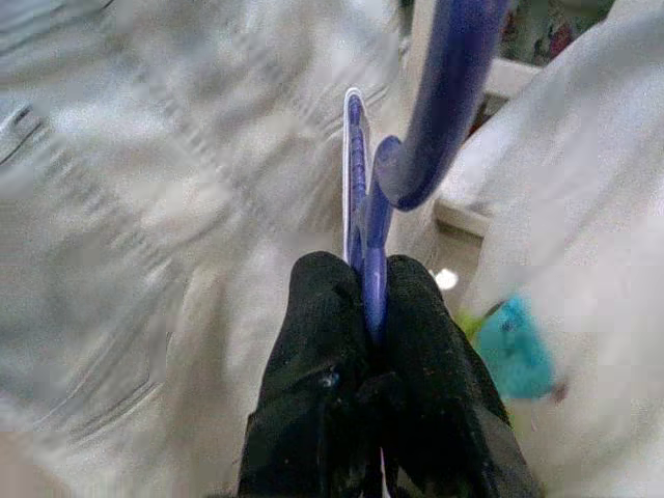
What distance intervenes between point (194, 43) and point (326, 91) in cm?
11.0

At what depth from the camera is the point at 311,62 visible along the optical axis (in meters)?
0.308

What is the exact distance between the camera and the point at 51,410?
0.790ft

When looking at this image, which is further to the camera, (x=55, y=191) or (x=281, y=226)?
(x=281, y=226)

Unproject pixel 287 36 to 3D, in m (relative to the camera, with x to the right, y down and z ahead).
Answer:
(-0.030, -0.141, 0.286)

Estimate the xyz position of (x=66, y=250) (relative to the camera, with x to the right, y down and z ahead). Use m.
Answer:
(-0.144, 0.004, 0.226)

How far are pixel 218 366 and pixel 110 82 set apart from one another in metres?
0.205

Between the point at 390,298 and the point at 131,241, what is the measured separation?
0.709 feet

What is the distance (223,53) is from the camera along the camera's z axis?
257 mm

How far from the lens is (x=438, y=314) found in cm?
6.9

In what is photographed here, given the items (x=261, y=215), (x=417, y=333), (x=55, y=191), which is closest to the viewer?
(x=417, y=333)

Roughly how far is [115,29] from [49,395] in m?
0.203

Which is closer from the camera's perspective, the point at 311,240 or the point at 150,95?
the point at 150,95

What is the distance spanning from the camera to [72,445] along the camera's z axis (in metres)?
0.253

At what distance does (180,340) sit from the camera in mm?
287

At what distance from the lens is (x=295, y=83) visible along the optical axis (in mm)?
303

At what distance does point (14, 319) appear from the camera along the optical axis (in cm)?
21.9
